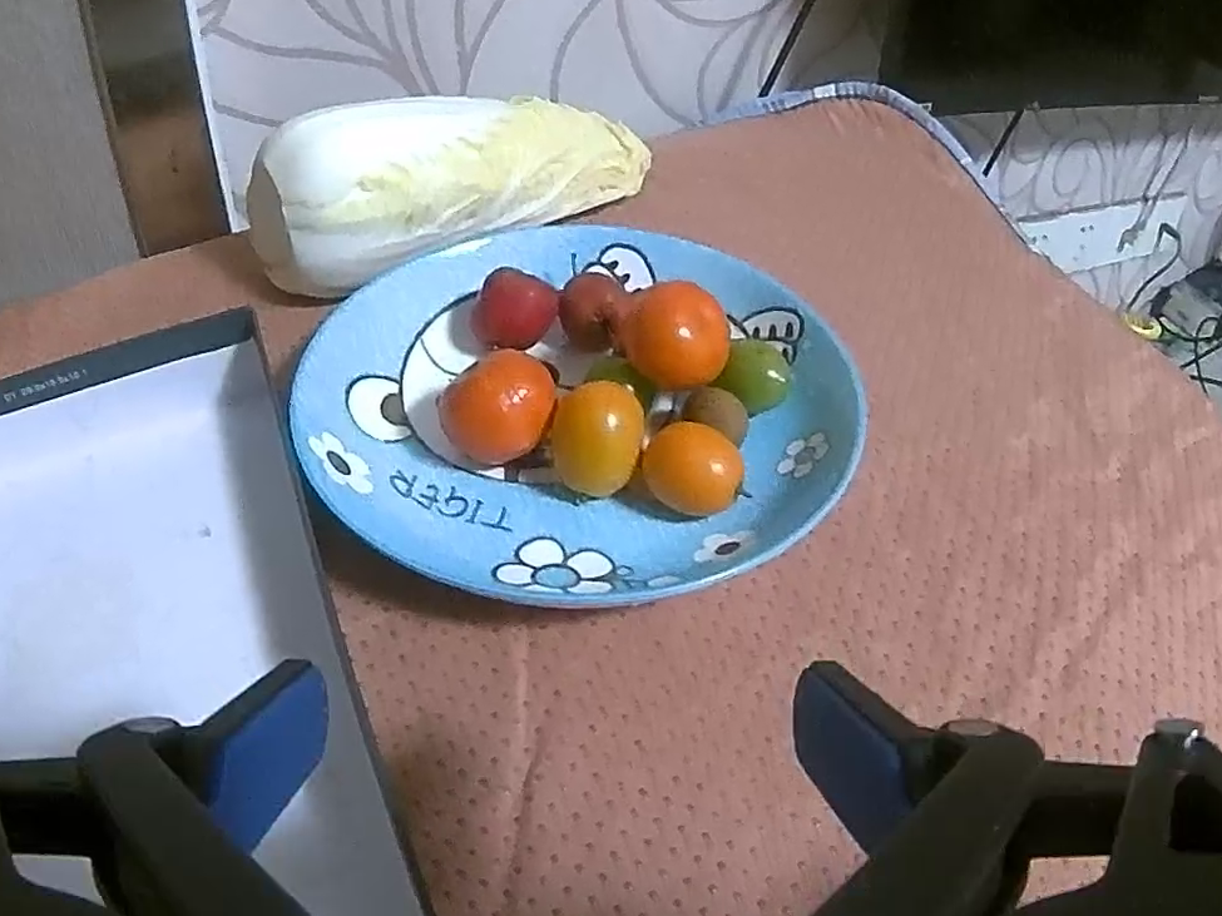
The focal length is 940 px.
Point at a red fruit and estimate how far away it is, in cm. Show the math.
Position in the image: (518, 308)
Opposite edges: (478, 298), (549, 326)
Span in the image = √((549 − 478)² + (326 − 298)²) = 76 px
Physical span ≈ 2.9 cm
Depth = focal length × physical span / span in the image = 940 × 2.9 / 76 = 35.9 cm
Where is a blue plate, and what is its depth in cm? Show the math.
Position in the image: (511, 535)
Opposite edges: (290, 416), (865, 416)
Span in the image = 865 − 290 = 575 px
Physical span ≈ 19.6 cm
Depth = focal length × physical span / span in the image = 940 × 19.6 / 575 = 32.0 cm
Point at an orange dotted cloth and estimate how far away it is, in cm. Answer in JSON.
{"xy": [1054, 546], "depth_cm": 30.1}
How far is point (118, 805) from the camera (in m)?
0.08
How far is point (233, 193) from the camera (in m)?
0.54
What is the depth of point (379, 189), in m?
0.37
